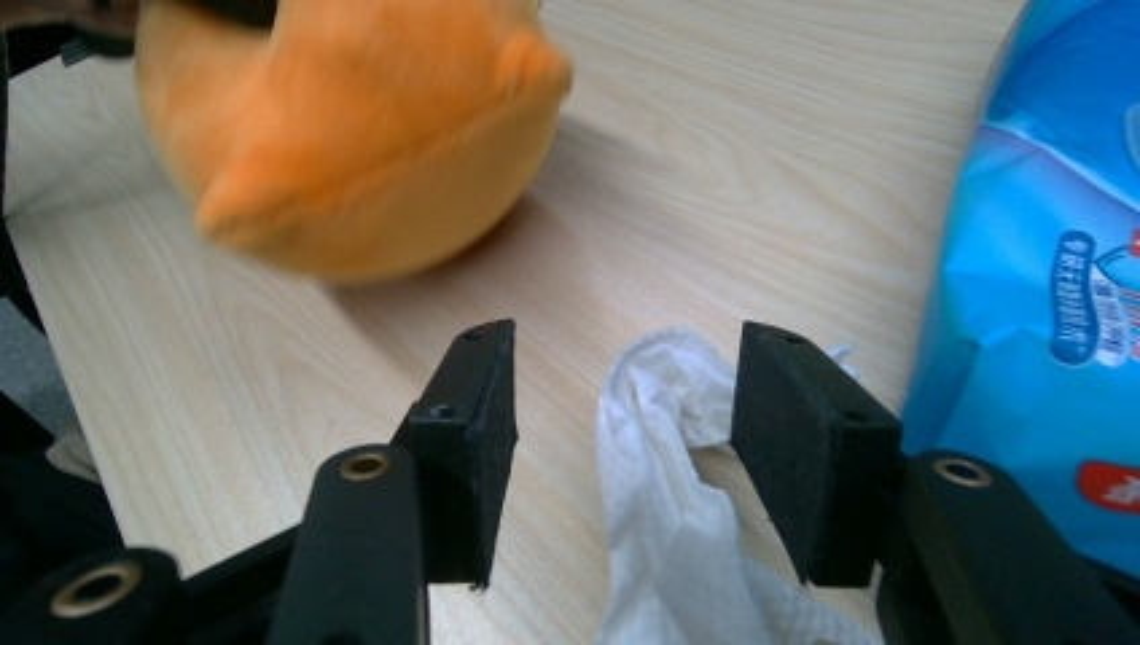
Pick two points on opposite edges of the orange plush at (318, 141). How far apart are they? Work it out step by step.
True size ~ 11.9 cm
Opposite edges: (154, 141), (549, 141)
Size in pixels = 549 - 154 = 395 px
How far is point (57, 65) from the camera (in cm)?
45.0
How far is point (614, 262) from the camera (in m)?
0.214
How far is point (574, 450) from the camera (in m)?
0.172
